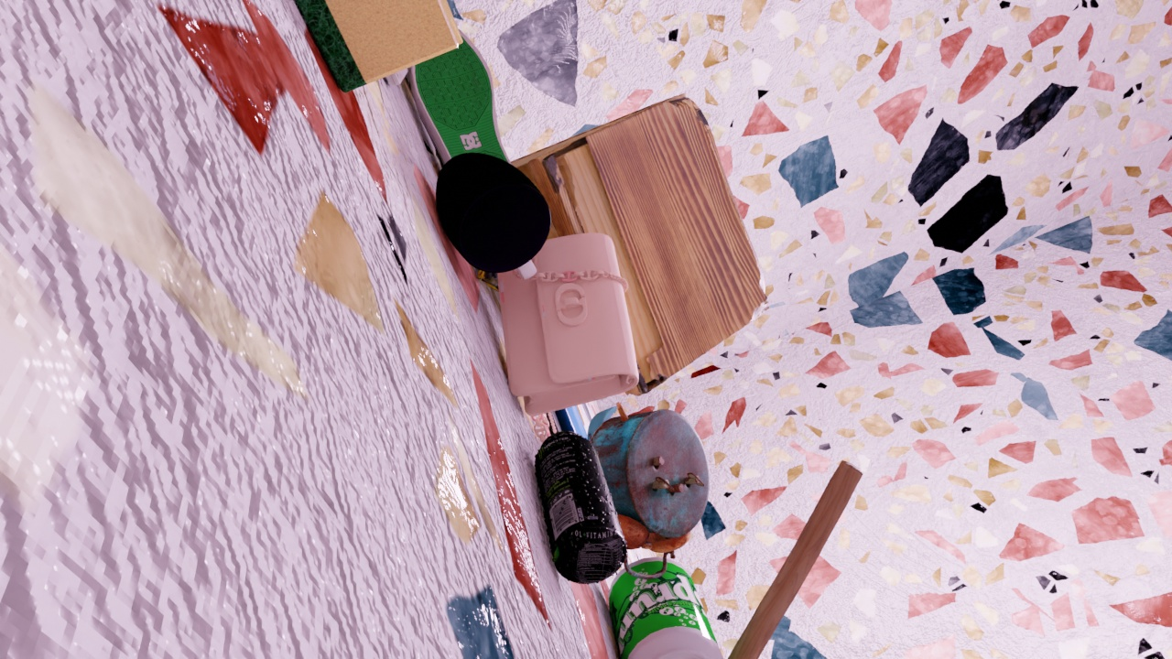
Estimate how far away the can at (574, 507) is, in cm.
63.9
